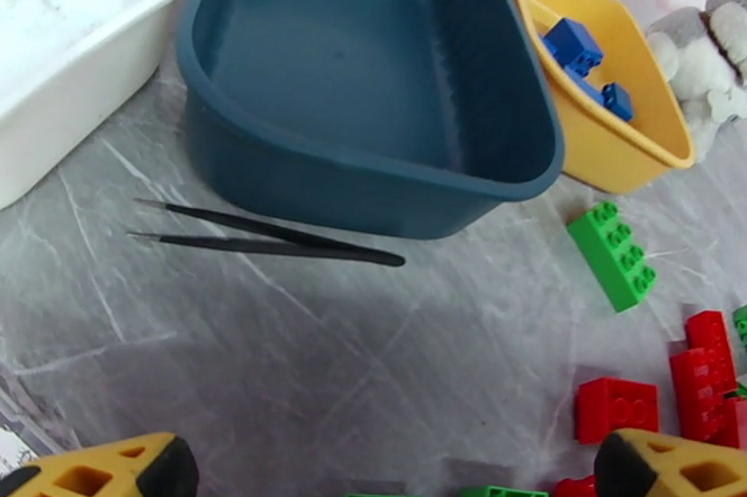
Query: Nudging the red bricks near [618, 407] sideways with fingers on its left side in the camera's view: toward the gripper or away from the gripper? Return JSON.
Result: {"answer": "away from the gripper"}
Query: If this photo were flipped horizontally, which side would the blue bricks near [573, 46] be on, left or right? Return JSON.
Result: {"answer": "left"}
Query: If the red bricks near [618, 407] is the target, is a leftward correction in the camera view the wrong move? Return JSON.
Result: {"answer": "yes"}
